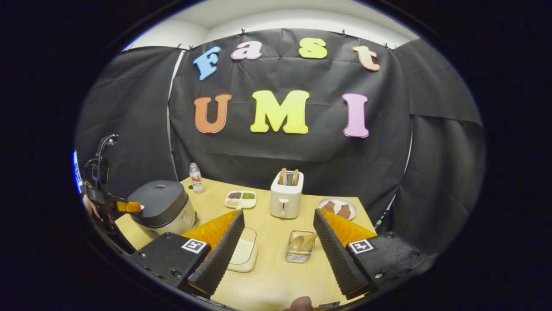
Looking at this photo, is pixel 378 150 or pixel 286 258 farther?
pixel 378 150

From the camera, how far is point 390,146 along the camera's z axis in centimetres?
67.5

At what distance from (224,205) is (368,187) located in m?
0.89

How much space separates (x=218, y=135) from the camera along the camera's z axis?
0.87 m

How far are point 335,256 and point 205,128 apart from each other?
100.6 centimetres

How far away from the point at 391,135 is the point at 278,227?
35.20 inches

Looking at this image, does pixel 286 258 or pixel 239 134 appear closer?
pixel 286 258

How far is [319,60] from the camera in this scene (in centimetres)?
66.9

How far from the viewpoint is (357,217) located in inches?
19.64

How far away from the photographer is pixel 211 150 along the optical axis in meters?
0.90

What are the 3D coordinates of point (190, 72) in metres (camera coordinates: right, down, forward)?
(-0.663, -0.738, 0.703)

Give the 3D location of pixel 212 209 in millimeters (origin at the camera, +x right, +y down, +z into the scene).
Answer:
(-311, 280, 568)

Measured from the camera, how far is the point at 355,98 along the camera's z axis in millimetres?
676

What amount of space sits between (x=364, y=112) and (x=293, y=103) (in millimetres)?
447

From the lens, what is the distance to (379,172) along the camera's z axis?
725 mm

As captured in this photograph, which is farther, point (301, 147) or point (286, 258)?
point (301, 147)

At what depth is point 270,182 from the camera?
0.89 meters

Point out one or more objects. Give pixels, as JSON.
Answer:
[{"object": "wire chopstick holder", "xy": [299, 248]}]
